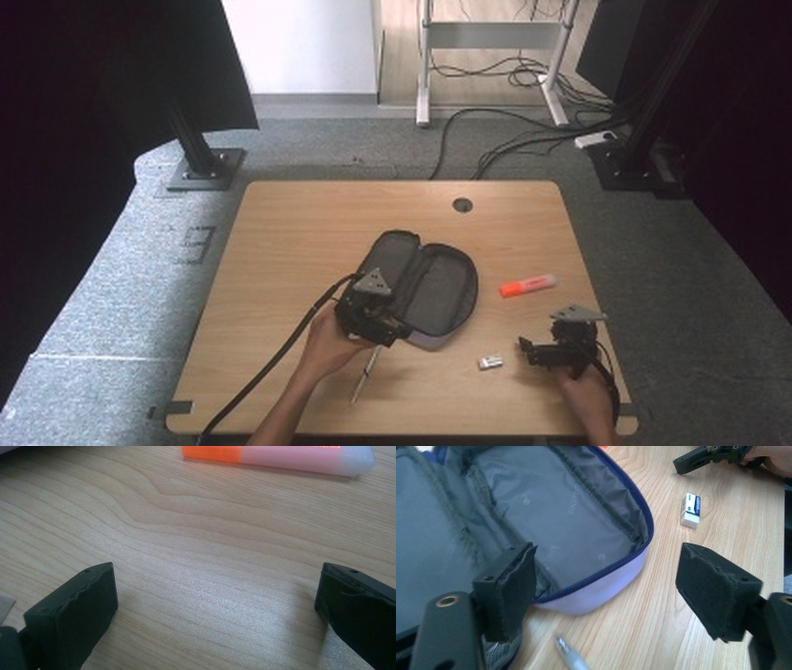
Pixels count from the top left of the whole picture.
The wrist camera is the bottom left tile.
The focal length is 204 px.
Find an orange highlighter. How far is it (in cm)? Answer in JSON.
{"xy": [279, 455], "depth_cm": 12.9}
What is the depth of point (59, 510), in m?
0.122
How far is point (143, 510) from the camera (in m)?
0.122
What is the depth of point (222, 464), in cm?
14.0
